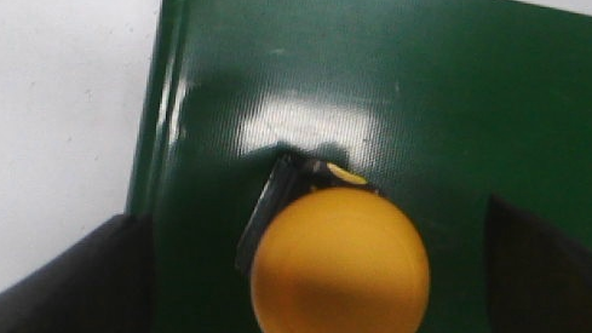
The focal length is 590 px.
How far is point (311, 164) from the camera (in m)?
0.196
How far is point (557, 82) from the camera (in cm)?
21.0
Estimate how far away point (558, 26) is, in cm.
20.9
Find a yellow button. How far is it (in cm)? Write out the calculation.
Pixel: (339, 279)
Edges: (251, 282), (429, 282)
Size in the image = 429 - 251 = 178 px
True size ≈ 4.2 cm
Depth = focal length × true size / size in the image = 590 × 4.2 / 178 = 13.9 cm
